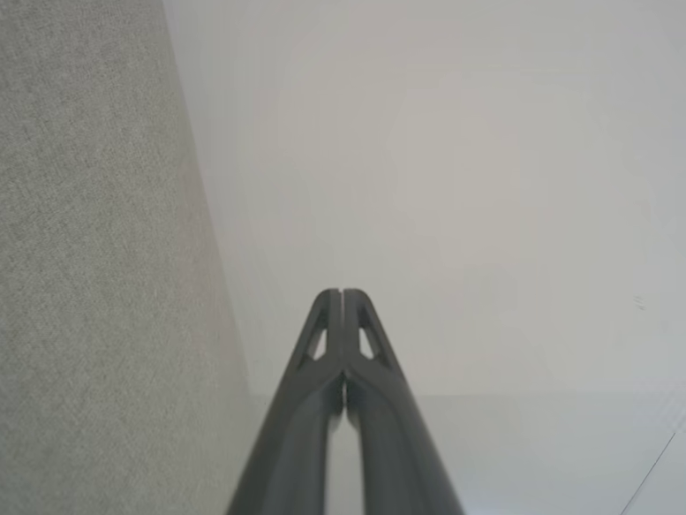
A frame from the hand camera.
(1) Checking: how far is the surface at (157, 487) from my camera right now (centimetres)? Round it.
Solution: That's 28 cm.
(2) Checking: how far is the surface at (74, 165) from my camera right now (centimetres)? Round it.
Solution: That's 21 cm.
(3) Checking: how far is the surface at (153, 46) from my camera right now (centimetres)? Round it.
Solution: That's 29 cm.
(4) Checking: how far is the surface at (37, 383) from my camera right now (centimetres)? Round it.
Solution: That's 18 cm.
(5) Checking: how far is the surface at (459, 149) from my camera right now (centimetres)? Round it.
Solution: That's 52 cm.
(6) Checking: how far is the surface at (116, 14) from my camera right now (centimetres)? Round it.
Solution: That's 25 cm.
